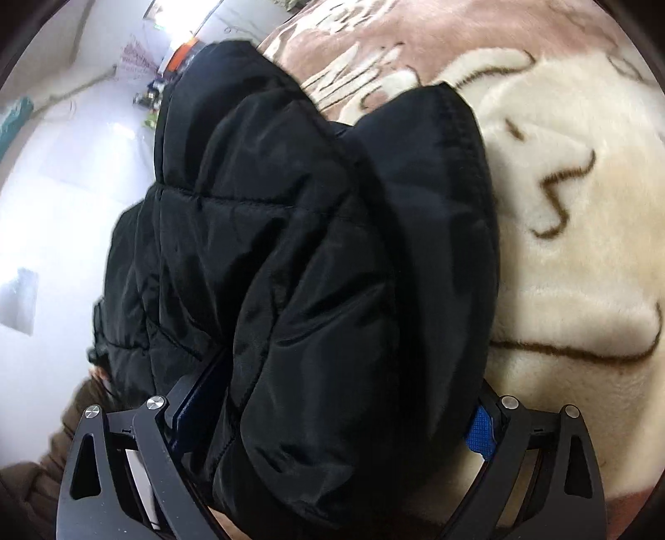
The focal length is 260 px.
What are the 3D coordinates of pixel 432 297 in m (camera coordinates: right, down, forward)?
(0.030, 0.005, 0.070)

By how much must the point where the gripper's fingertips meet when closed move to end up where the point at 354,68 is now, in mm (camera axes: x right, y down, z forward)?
(24, -250, 65)

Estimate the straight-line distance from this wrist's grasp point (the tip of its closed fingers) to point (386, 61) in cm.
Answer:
23.5

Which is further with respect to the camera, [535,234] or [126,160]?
[126,160]

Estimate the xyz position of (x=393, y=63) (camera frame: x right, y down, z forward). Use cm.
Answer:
(5.3, -18.0, 15.3)

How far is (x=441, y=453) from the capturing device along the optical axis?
70 mm

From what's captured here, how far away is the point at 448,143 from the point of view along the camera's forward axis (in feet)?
0.224

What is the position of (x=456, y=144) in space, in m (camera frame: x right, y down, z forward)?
(0.042, -0.044, 0.068)

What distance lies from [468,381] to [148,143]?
91.10 inches

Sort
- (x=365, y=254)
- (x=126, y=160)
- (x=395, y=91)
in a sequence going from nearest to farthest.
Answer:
(x=365, y=254) → (x=395, y=91) → (x=126, y=160)

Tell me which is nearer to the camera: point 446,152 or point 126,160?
point 446,152

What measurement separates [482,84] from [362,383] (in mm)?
157

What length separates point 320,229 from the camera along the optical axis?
6.8 cm

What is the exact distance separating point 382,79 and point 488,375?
0.722 feet

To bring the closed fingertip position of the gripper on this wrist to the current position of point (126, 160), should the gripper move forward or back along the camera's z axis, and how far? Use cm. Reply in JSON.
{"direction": "forward", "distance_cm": 117.3}

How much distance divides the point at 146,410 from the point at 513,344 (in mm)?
130

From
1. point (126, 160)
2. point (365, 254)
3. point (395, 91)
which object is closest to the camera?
point (365, 254)

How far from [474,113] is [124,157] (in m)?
2.163

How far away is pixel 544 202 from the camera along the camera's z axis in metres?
0.071

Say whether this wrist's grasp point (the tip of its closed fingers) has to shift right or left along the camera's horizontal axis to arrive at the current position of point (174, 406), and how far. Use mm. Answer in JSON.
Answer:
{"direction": "left", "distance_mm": 54}

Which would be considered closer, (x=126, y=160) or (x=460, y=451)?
(x=460, y=451)

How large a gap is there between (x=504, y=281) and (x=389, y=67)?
0.196m

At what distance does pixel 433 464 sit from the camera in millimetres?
72

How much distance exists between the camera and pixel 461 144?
2.68 inches

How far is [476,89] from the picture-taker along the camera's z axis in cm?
9.4

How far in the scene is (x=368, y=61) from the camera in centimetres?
18.1

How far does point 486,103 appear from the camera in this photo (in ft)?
0.296
